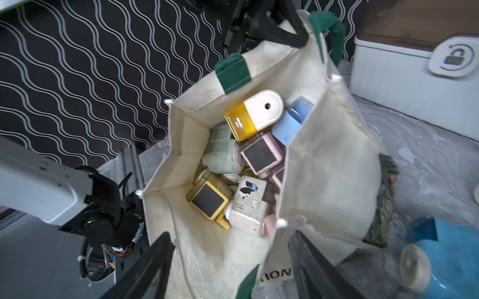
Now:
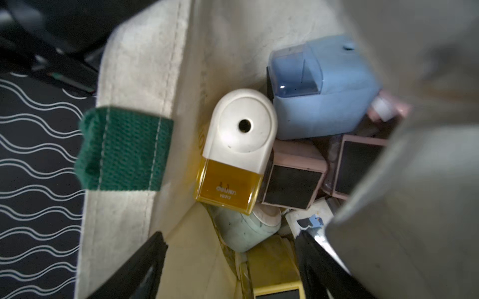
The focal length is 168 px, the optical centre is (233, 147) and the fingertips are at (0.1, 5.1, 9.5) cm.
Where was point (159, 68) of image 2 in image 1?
[264, 63]
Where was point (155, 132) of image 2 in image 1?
[244, 77]
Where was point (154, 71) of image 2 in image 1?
[263, 62]
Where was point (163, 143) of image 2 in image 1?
[242, 82]
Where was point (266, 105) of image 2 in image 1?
[281, 106]
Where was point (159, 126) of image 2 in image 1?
[246, 75]
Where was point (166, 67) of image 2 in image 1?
[266, 64]
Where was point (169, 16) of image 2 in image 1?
[280, 51]
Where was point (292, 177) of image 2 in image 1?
[263, 150]
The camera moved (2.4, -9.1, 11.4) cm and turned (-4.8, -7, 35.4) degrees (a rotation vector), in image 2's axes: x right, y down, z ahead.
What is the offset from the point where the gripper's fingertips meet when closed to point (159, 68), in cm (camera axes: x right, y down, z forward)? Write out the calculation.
In image 1: (264, 63)
Lens distortion: small, but non-square pixels can throw off triangulation
Estimated depth ≈ 8.1 cm
Right of the camera ≈ -3.5 cm
Down from the camera ≈ -3.5 cm
From the fingertips = (right, down, depth) − fingertips = (-3.5, -3.5, 8.1) − (0.1, 5.1, 9.5) = (-3.6, -8.6, -1.4) cm
Would the fingertips close on that exact spot? no
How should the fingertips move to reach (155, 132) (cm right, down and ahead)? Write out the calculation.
In image 1: (244, 77)
Lens distortion: small, but non-square pixels can throw off triangulation
Estimated depth ≈ 8.5 cm
Right of the camera = (x − centre x) × depth ÷ focal length = (155 − 233) × 8.5 ÷ 168 = -3.9 cm
Down from the camera = (y − centre y) × depth ÷ focal length = (132 − 147) × 8.5 ÷ 168 = -0.8 cm
From the fingertips = (right, down, depth) − fingertips = (-3.9, -0.8, 8.5) − (0.1, 5.1, 9.5) = (-4.0, -5.9, -1.0) cm
Would the fingertips close on that exact spot? no
